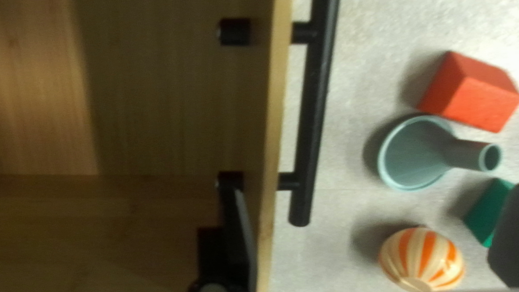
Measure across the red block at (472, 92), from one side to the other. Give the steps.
True span: about 4.0 cm
Edge pixels: (462, 123), (483, 62)
Apparent span = sqrt((483 - 462)^2 + (123 - 62)^2) = 65 px
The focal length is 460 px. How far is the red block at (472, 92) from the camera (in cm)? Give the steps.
Distance from the camera = focal length * true span / apparent span = 460 * 4.0 / 65 = 28.3 cm
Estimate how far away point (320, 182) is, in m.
0.330
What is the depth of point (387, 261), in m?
0.329
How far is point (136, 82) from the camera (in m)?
0.273
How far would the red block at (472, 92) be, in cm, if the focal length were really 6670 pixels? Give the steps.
Distance from the camera = focal length * true span / apparent span = 6670 * 4.0 / 65 = 410.5 cm
